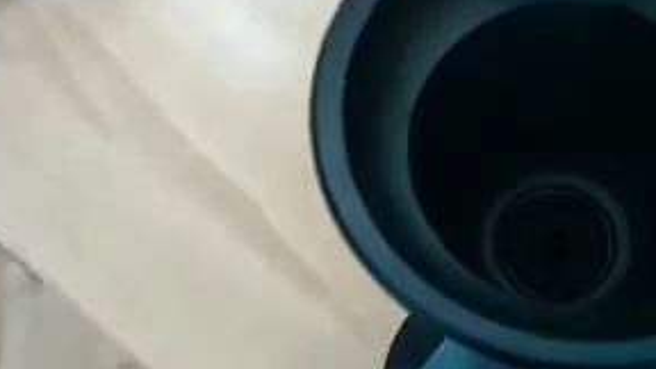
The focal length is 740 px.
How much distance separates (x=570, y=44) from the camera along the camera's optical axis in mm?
88

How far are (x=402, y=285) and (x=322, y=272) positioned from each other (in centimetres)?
18.3

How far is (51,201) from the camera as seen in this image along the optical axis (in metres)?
0.268

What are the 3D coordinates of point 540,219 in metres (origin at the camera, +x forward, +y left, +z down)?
(0.109, -0.032, 0.005)

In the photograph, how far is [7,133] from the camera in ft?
0.927

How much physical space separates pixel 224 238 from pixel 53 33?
112 millimetres

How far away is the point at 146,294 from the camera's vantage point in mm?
248

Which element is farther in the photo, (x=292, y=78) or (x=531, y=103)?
(x=292, y=78)

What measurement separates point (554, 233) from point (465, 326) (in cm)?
5.2

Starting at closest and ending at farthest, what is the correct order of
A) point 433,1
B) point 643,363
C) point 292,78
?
1. point 643,363
2. point 433,1
3. point 292,78

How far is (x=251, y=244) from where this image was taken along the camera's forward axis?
0.827 ft

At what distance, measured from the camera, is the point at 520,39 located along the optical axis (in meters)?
0.088

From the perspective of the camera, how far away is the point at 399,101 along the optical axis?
0.269ft

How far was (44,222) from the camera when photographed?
0.868 feet

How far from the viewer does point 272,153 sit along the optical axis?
10.56 inches

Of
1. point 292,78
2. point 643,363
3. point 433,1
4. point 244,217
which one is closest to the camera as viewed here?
point 643,363

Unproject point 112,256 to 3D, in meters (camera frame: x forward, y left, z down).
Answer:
(0.256, 0.067, 0.023)

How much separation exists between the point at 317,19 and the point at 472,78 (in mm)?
211

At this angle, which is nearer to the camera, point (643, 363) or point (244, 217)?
point (643, 363)

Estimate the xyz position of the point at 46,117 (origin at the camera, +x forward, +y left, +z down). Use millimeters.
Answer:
(284, 96, -24)

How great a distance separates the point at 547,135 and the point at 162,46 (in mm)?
217
